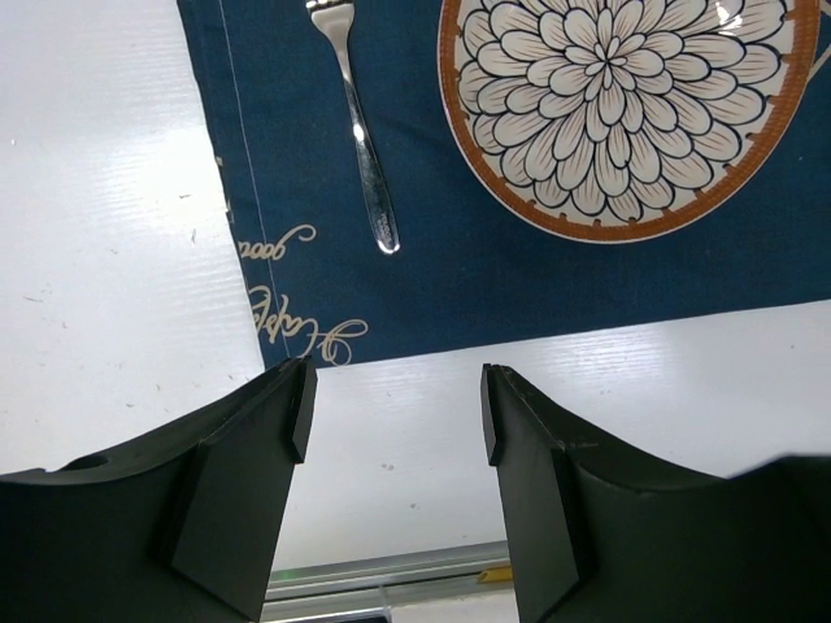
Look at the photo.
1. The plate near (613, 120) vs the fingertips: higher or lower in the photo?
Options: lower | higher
higher
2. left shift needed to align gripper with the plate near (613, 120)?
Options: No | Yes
No
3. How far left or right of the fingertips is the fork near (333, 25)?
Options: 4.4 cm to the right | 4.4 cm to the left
4.4 cm to the left
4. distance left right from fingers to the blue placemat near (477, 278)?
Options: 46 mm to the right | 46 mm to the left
46 mm to the right
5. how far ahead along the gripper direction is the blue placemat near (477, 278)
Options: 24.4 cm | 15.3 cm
15.3 cm
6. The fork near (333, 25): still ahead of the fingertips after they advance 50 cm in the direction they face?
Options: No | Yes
No
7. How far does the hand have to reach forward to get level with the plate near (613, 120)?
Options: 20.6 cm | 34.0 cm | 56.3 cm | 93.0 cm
20.6 cm
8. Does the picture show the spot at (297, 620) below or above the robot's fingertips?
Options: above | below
below
